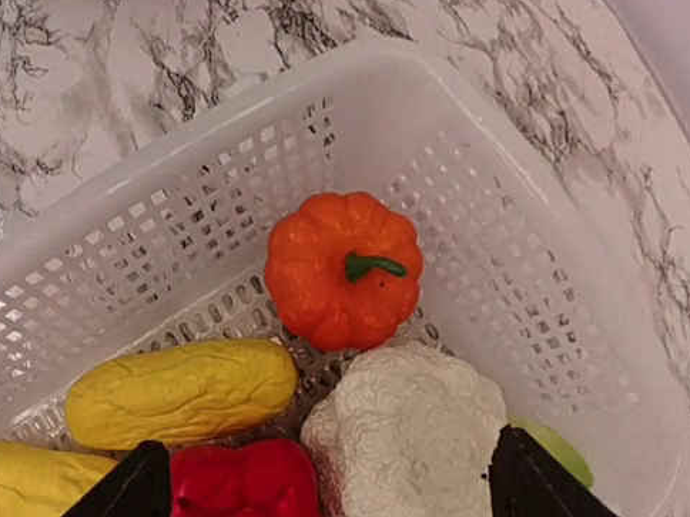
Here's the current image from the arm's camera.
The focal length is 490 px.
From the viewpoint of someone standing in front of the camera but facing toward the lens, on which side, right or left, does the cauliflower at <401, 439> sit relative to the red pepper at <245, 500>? left
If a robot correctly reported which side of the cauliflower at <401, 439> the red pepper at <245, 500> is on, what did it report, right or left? left
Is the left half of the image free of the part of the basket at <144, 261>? no
